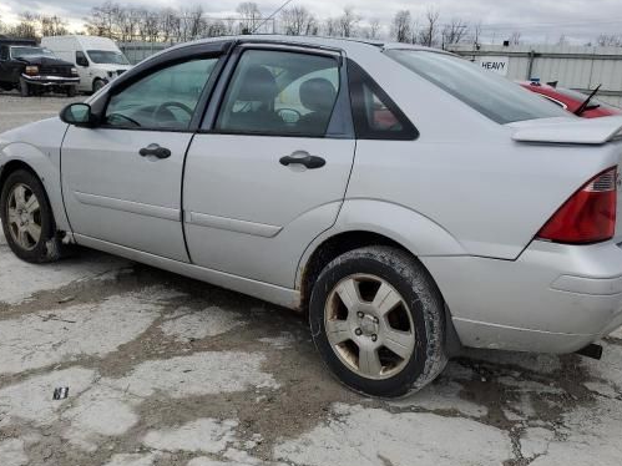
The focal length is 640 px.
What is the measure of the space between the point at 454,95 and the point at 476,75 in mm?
672

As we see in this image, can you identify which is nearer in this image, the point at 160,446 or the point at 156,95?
the point at 160,446

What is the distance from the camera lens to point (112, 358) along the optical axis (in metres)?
3.25

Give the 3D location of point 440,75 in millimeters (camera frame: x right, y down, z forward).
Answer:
(624, -758, 3047)

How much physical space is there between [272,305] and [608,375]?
195 cm

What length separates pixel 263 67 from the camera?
11.0ft

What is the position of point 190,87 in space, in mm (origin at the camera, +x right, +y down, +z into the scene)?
(-684, -822, 3606)

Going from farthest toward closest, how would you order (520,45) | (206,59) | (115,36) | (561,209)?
(115,36)
(520,45)
(206,59)
(561,209)

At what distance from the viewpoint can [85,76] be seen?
24.2 metres

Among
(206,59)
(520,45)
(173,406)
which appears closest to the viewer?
(173,406)

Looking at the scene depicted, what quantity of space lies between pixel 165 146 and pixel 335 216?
3.94ft

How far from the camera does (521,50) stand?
1910 centimetres

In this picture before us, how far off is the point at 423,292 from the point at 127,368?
4.94 ft

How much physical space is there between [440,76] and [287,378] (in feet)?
5.34

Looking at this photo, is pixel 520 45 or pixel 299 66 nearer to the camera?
pixel 299 66

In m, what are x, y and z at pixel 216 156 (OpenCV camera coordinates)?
(-0.49, -0.40, 3.29)

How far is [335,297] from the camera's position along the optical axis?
2969 mm

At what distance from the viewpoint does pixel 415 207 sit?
266cm

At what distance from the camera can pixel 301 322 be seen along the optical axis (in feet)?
12.5

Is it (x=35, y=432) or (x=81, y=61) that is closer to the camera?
(x=35, y=432)

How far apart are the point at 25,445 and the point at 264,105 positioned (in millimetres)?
1877

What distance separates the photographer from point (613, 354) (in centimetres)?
350

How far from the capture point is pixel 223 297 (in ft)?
13.5
